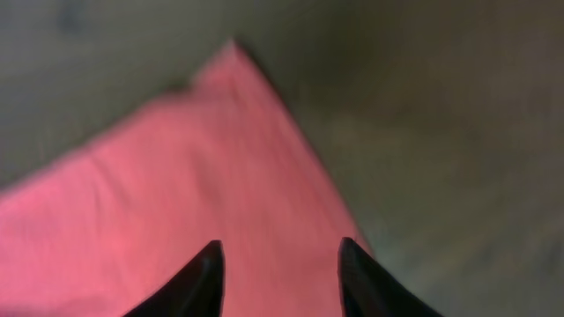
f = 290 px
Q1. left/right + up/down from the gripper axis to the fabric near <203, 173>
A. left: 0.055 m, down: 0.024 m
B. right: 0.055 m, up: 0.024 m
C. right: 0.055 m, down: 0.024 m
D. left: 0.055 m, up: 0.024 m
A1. A.

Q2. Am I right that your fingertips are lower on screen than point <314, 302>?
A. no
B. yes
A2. A.

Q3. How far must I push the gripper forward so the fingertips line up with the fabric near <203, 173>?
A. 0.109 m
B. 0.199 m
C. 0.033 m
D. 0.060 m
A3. A.

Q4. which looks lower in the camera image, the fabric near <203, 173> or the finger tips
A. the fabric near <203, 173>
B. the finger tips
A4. B.

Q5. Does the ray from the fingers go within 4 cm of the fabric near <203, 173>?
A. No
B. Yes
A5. A.

